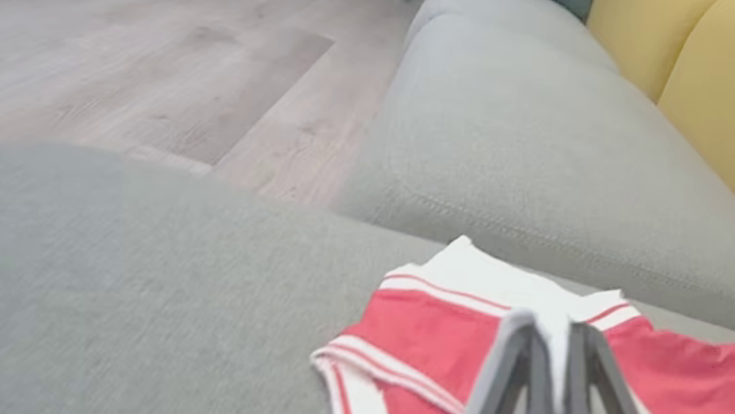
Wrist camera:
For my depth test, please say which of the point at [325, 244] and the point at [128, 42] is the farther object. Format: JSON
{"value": "point at [128, 42]"}
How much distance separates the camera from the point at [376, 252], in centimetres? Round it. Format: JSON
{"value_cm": 44}
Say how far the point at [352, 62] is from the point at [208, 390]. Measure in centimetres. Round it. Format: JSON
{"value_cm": 207}
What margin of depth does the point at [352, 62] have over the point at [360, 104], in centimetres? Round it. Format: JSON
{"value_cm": 35}
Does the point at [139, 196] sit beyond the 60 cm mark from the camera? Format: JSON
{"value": false}
